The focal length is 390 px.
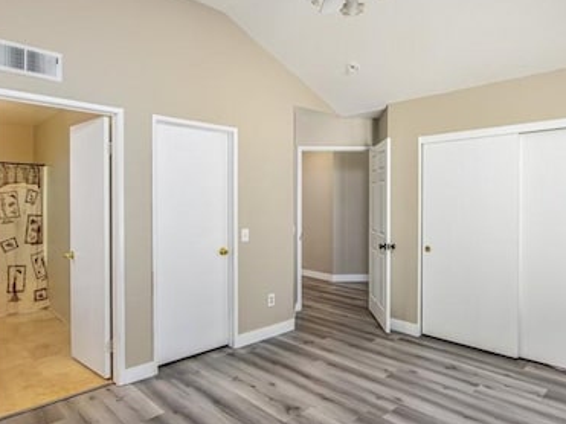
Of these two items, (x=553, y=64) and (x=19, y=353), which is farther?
(x=19, y=353)

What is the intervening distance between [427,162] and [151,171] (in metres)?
2.57

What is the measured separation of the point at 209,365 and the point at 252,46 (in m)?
2.96

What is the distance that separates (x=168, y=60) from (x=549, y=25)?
2876 millimetres

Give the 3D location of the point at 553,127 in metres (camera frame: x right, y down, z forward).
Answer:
(2.21, -0.69, 2.94)

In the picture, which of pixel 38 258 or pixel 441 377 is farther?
pixel 38 258

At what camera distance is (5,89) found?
258 centimetres

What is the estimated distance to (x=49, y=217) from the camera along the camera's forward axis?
5055 millimetres

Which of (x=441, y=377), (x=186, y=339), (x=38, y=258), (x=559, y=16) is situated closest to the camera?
(x=559, y=16)

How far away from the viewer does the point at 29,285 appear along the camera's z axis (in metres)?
5.10

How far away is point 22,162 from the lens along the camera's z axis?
17.2 ft

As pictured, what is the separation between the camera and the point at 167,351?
336 cm

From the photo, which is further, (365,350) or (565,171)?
(365,350)

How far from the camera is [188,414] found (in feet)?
8.49

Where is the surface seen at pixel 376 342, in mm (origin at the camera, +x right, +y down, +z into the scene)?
(949, 1301, 3754)

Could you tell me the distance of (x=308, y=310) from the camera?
501 cm

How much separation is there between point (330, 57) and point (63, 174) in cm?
313

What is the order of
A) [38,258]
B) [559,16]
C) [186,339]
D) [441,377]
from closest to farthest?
[559,16], [441,377], [186,339], [38,258]

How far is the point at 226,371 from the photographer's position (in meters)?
3.22

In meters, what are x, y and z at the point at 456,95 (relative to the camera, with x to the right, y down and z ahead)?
(1.68, -1.11, 3.55)

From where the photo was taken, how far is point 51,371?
3.33 metres

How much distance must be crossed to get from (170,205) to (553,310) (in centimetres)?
333

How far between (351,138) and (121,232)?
2999mm
